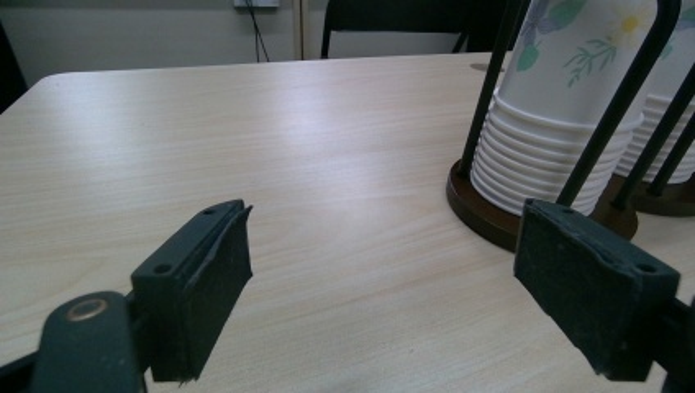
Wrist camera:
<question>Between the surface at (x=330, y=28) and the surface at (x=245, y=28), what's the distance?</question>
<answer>0.580 meters</answer>
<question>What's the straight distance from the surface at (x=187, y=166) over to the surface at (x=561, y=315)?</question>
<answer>0.240 meters</answer>
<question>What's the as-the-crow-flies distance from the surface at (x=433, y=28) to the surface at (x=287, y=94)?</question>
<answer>0.804 meters</answer>
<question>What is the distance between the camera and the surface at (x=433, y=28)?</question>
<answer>1.020 meters</answer>
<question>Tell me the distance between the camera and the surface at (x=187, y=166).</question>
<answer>0.250 meters</answer>
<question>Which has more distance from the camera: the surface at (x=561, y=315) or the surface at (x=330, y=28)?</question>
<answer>the surface at (x=330, y=28)</answer>
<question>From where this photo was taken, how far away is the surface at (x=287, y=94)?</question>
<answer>0.380 meters</answer>
